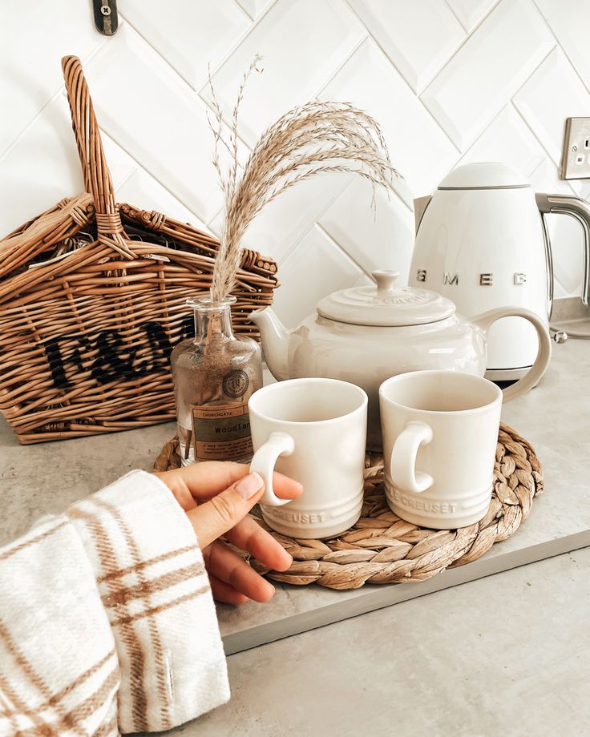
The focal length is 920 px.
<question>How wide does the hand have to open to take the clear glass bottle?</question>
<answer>About 7.0 centimeters, judging by the image.</answer>
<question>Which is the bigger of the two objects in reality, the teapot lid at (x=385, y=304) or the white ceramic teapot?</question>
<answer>The white ceramic teapot.</answer>
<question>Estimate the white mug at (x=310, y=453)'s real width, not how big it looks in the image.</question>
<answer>It measures about 7.9 centimeters.</answer>
